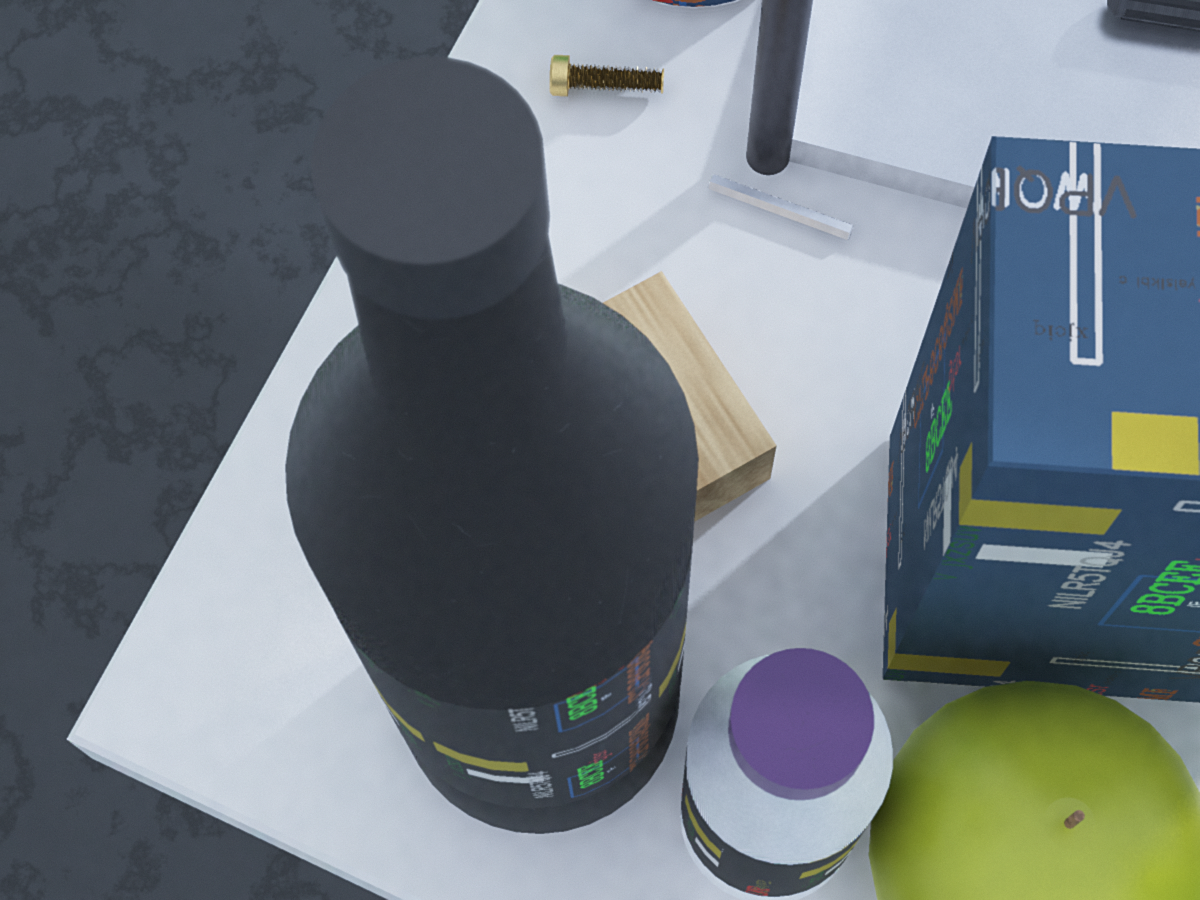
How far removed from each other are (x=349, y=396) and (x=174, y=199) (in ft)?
3.482

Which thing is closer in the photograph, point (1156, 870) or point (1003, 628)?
point (1156, 870)

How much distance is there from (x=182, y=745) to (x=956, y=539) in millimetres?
230

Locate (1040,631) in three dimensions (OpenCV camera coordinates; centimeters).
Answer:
(10.7, 4.4, 47.4)

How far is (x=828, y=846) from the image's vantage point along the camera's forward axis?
433 mm

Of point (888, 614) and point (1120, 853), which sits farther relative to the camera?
point (888, 614)

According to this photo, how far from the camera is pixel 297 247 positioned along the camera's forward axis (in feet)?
4.344

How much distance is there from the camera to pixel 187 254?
1.324 meters

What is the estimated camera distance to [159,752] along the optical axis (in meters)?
0.529

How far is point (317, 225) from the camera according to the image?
1329 millimetres

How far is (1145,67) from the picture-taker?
1.906 feet

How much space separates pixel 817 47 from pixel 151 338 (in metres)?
0.806

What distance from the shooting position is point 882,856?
469 millimetres

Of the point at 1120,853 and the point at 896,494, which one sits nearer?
the point at 1120,853

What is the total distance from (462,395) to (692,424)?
81mm

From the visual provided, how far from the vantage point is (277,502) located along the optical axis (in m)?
0.553

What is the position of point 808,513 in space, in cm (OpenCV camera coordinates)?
(5.9, 1.8, 54.9)
